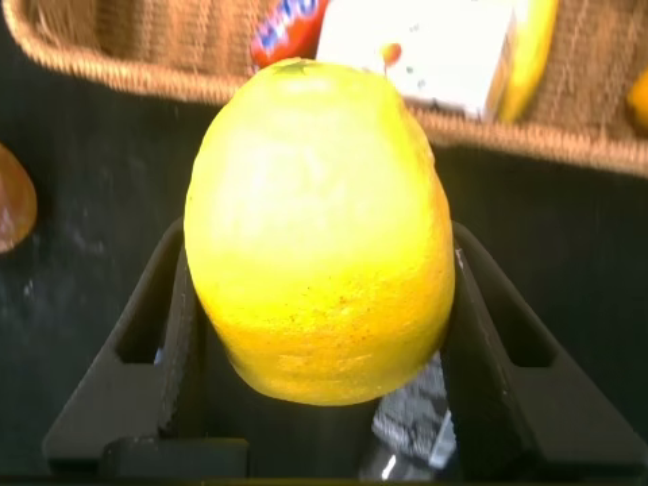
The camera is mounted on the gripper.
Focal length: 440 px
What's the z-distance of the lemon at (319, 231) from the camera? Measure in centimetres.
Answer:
8.3 cm
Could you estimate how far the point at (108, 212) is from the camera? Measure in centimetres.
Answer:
26.9 cm
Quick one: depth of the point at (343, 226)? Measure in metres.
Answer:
0.083 m
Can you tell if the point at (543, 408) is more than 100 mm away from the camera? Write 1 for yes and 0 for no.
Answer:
0
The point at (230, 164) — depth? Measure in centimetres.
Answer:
8.8 cm
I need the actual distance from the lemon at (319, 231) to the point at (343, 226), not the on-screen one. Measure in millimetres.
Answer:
5 mm
